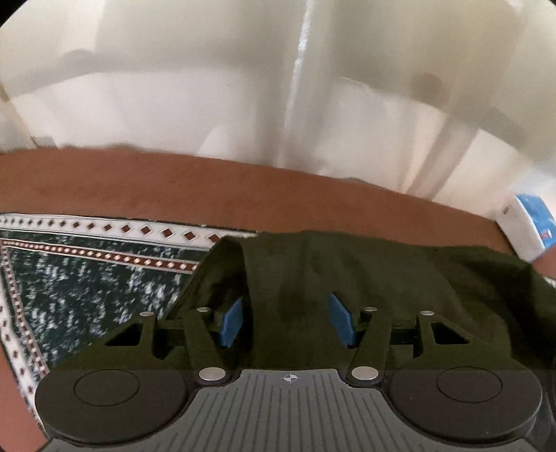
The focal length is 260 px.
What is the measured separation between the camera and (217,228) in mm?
242

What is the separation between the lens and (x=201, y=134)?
26.2cm

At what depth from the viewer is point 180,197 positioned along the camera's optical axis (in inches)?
10.00

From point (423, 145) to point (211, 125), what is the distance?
0.762 ft

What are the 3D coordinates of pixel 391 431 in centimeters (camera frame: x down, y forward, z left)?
(3.9, 3.8, -2.0)

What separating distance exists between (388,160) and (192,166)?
0.741 feet

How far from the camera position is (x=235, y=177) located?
0.917ft

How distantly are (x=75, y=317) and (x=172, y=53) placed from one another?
0.265m

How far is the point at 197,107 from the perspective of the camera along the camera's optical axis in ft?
0.764

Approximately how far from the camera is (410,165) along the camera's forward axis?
0.273m

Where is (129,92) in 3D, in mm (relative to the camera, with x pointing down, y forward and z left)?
(-164, 215, 180)

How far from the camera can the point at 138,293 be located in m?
0.195

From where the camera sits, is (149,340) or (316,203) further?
(316,203)

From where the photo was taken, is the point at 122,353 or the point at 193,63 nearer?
the point at 122,353

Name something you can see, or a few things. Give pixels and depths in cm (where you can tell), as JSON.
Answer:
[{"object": "dark olive garment", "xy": [365, 275]}, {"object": "patterned cloth", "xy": [87, 278], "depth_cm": 19.0}]

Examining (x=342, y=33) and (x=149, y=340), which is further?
(x=342, y=33)

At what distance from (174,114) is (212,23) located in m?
0.114

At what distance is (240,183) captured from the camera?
10.83 inches
